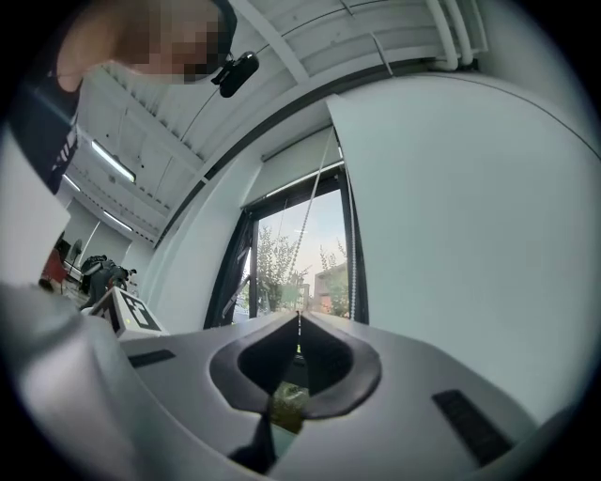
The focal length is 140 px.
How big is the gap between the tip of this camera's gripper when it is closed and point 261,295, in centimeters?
76.0

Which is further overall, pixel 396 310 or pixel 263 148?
pixel 263 148

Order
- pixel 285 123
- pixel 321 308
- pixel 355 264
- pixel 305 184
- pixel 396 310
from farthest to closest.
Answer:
pixel 285 123 → pixel 305 184 → pixel 321 308 → pixel 355 264 → pixel 396 310

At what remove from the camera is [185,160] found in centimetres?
139.2

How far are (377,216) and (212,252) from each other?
2.702ft

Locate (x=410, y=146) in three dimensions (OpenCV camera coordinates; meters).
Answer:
(0.164, -0.147, 0.160)

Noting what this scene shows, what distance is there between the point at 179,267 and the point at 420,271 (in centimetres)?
83.0

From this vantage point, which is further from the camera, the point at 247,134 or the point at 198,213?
the point at 247,134

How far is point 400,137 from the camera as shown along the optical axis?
0.180m

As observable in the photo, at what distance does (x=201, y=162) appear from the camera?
1.585 metres

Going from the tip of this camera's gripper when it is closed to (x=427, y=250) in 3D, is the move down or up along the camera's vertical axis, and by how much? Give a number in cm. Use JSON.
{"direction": "up", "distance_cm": 4.6}

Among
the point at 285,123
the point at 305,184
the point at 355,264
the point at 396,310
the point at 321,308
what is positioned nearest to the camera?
the point at 396,310

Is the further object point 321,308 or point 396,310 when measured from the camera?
point 321,308

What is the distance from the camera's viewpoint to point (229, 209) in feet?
2.816

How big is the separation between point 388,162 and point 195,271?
0.841 m

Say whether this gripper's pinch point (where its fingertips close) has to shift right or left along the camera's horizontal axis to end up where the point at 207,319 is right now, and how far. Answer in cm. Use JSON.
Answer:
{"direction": "left", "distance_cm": 48.1}

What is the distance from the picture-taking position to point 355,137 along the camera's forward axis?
24.4 cm

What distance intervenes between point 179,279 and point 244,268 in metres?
0.386

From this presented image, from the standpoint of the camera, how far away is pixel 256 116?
40.24 inches

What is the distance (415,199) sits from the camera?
122 mm

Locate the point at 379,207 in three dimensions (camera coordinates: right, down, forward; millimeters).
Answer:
(84, -39, 141)

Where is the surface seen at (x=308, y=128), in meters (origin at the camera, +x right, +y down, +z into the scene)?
(0.048, -0.980, 1.022)

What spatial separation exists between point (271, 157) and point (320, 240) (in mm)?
1003

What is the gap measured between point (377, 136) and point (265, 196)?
30.57 inches

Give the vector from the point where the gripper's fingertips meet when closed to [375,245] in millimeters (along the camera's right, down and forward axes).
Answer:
(75, -50, 18)

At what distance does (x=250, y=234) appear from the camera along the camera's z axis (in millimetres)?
937

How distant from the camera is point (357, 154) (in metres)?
0.210
